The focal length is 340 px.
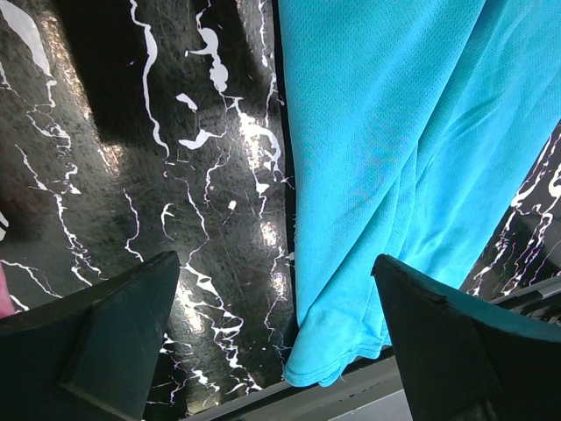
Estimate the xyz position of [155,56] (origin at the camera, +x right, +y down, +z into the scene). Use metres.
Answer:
(-0.055, -0.069, 0.148)

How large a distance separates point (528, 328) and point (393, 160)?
0.137 meters

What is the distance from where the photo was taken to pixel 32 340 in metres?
0.061

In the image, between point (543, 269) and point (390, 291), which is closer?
point (390, 291)

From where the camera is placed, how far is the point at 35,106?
0.145 meters

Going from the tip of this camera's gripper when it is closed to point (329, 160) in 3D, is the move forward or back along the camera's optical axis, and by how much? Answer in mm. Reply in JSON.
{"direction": "forward", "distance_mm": 41}

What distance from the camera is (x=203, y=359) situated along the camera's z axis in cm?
30.2

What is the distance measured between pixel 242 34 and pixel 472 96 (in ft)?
0.485

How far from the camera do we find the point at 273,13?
6.03 inches

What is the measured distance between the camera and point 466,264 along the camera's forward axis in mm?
325

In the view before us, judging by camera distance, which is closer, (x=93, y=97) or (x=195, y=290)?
(x=93, y=97)

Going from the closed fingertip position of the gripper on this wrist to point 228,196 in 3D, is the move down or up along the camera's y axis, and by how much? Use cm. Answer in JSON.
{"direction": "up", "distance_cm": 2.9}

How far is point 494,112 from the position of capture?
0.215 m

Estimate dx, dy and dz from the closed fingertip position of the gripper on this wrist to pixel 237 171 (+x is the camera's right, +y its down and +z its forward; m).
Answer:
(-0.024, -0.044, 0.048)

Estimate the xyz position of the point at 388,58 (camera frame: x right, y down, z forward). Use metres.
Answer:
(0.051, -0.074, 0.163)

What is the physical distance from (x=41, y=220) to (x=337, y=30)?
17.4 centimetres

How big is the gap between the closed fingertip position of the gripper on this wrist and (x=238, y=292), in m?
0.124

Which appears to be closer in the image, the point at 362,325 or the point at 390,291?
the point at 390,291

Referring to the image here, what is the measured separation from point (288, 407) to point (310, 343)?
0.558ft

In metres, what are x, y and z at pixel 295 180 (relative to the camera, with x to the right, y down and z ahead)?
(0.008, -0.020, 0.205)

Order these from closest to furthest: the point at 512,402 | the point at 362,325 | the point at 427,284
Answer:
1. the point at 512,402
2. the point at 427,284
3. the point at 362,325

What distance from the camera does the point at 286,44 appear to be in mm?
153

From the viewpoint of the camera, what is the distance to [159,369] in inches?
11.42

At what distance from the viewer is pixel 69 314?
0.250ft

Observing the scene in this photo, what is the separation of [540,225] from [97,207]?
0.408 m

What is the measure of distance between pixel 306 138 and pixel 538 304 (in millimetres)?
499

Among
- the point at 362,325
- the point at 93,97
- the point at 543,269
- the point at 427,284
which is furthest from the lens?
the point at 543,269
